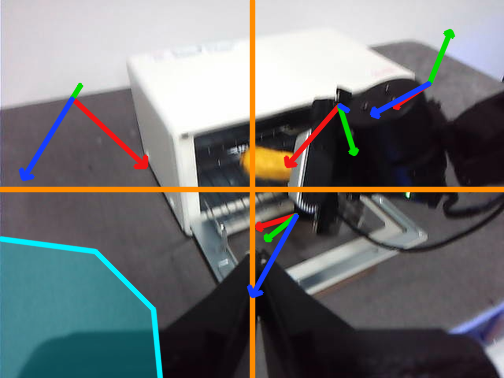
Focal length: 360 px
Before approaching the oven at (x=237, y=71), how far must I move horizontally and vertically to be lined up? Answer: left 1.1 inches / up 2.0 inches
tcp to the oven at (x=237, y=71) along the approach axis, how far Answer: 15.9 inches
